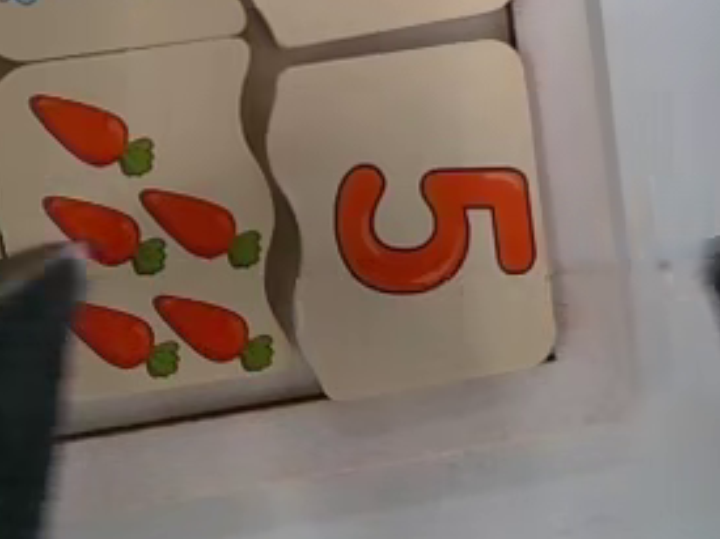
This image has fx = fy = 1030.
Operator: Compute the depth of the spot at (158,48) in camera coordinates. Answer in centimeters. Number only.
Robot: 10.3
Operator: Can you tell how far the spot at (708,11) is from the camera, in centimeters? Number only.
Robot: 11.4
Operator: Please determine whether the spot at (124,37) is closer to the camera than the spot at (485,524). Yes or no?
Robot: yes
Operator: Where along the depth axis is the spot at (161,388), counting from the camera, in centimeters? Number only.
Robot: 11.0
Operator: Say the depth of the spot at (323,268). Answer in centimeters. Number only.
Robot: 11.1
